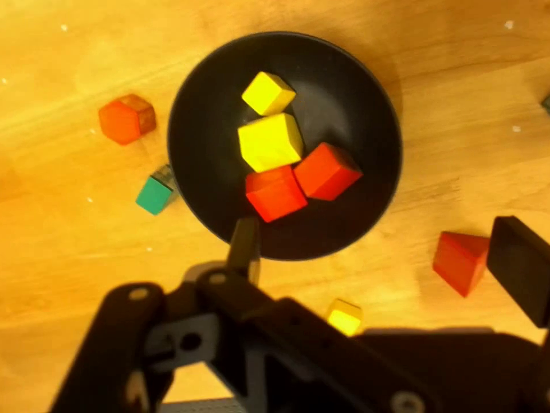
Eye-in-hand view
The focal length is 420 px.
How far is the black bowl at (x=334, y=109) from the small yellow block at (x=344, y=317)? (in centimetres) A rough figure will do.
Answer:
It's about 20 cm.
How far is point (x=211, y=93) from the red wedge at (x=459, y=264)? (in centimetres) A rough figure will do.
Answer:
It's about 24 cm.
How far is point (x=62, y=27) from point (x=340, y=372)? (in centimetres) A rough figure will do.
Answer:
It's about 40 cm.
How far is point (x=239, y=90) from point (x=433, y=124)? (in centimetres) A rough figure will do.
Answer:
It's about 16 cm.
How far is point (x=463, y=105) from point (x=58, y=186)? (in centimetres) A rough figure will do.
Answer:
It's about 39 cm.
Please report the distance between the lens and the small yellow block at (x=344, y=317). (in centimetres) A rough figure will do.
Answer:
41 cm, roughly.
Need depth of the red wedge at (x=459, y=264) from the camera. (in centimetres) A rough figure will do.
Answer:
Its depth is about 34 cm.
